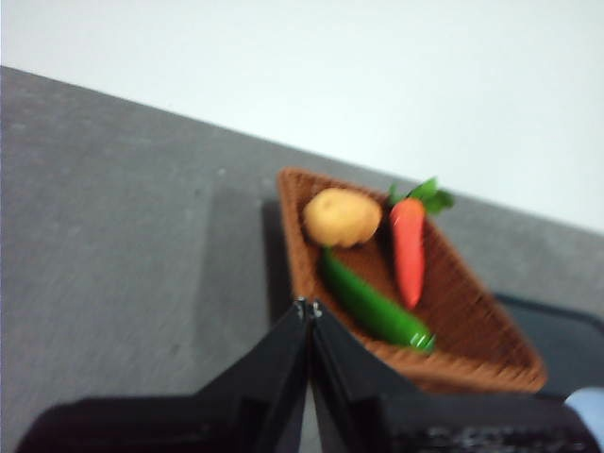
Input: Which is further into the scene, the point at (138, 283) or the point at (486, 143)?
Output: the point at (486, 143)
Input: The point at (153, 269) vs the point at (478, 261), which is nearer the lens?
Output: the point at (153, 269)
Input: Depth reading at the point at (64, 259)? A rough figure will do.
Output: 32 cm
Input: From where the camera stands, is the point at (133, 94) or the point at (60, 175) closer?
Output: the point at (60, 175)
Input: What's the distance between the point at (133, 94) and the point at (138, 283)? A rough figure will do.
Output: 46 cm
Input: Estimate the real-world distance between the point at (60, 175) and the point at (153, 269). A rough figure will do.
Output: 16 cm
